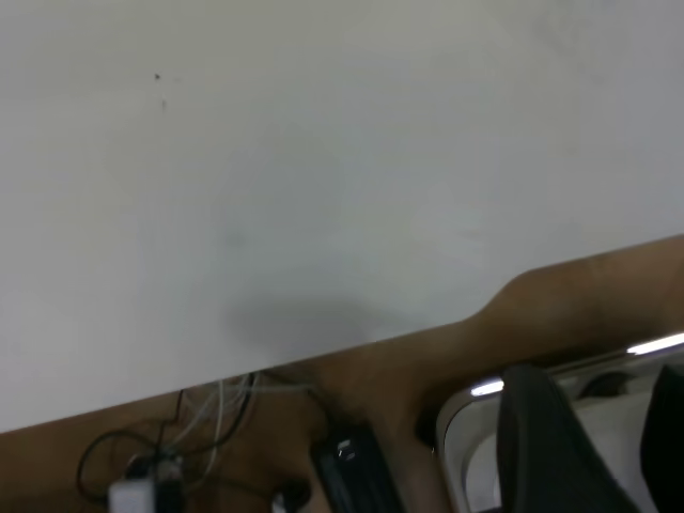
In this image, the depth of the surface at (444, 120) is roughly 49.3 cm.
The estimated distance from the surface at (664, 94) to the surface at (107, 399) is 47.3 cm.
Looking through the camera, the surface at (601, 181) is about 49.1 cm away.
